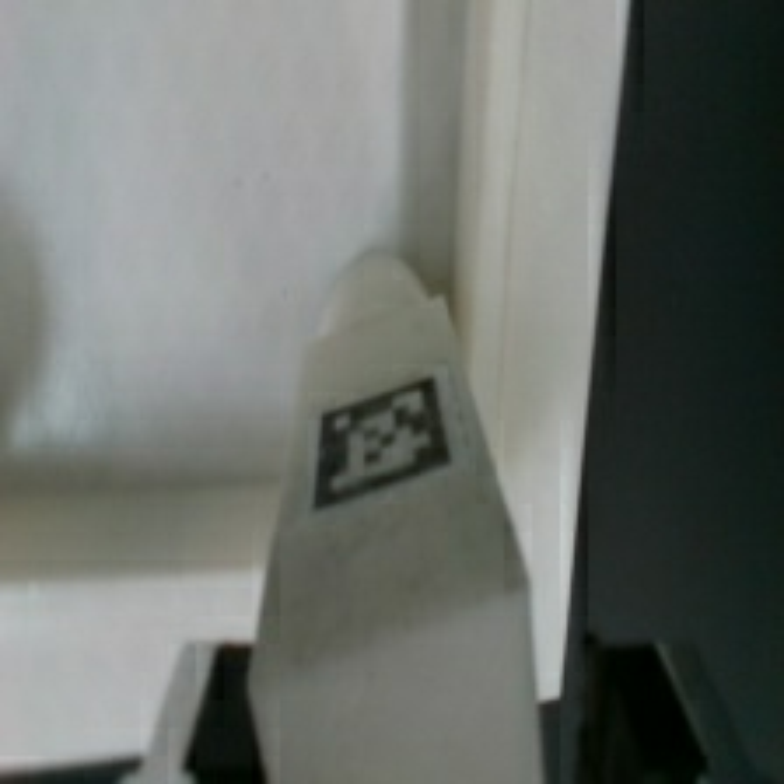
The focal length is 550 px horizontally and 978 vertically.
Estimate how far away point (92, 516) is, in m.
0.14
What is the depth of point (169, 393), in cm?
14.5
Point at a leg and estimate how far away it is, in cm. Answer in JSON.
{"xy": [386, 456], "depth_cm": 8.4}
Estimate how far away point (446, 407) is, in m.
0.09
